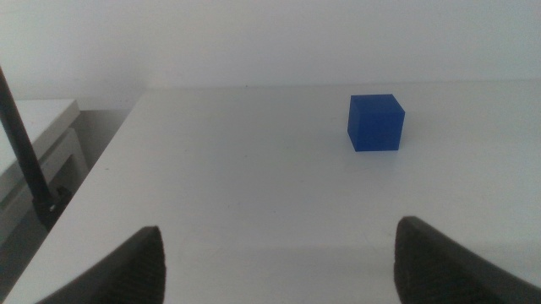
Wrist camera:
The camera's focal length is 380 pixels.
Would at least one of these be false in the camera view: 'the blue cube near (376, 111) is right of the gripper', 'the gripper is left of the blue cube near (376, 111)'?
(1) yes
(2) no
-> 2
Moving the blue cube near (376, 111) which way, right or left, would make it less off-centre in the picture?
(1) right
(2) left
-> 2
